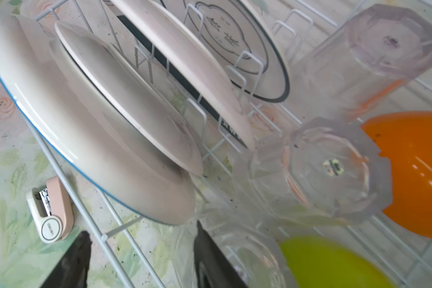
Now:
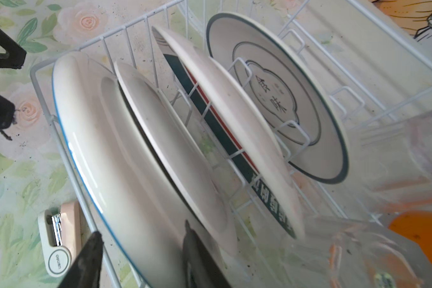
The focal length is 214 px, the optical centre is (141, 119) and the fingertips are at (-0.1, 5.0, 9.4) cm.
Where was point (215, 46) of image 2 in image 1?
out of view
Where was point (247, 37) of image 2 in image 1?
out of view
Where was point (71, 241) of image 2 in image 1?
[61, 210]
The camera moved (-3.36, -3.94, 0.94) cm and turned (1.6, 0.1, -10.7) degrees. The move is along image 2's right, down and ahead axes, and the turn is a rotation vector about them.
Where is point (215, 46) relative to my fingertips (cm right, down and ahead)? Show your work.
In image 1: out of view, so can't triangulate
Estimated depth ≈ 23.0 cm
Right of the camera ≈ 7.9 cm
Down from the camera ≈ -7.4 cm
Offset = (right, down, depth) − fingertips = (7.9, -7.4, 23.0) − (-0.1, 5.0, 9.4) = (8.0, -12.4, 13.6) cm
Between the fingers? no
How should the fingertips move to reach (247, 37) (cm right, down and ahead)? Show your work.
In image 1: out of view, so can't triangulate
Estimated depth ≈ 17.7 cm
Right of the camera ≈ 8.8 cm
Down from the camera ≈ -6.4 cm
Offset = (right, down, depth) − fingertips = (8.8, -6.4, 17.7) − (-0.1, 5.0, 9.4) = (8.9, -11.4, 8.3) cm
Between the fingers? no
